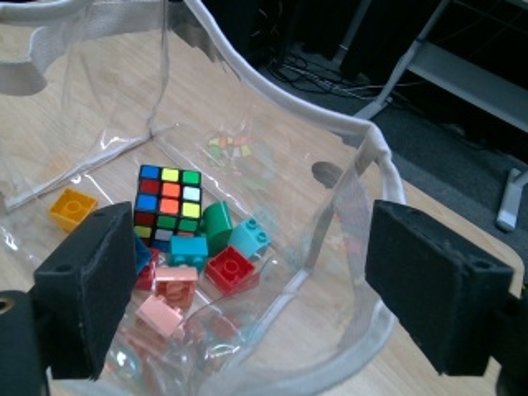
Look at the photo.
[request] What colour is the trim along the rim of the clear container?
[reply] The trim along the rim is white or light grey.
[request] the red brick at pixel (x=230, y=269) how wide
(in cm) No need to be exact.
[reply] 4 centimetres
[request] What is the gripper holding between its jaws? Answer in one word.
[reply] Nothing
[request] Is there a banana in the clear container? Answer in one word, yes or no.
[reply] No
